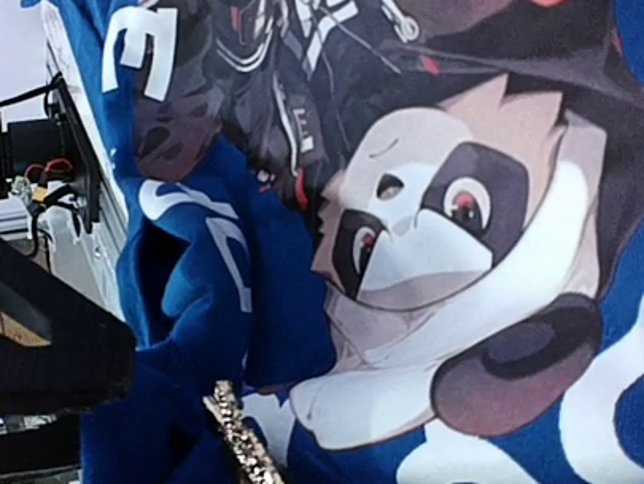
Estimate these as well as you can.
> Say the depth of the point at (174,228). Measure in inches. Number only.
5.4
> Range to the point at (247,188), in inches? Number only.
6.3
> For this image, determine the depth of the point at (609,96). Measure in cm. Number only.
7.1
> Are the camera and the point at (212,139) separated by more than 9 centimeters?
Yes.
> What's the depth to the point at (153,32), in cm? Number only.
16.3
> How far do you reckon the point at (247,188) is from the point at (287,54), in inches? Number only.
1.7
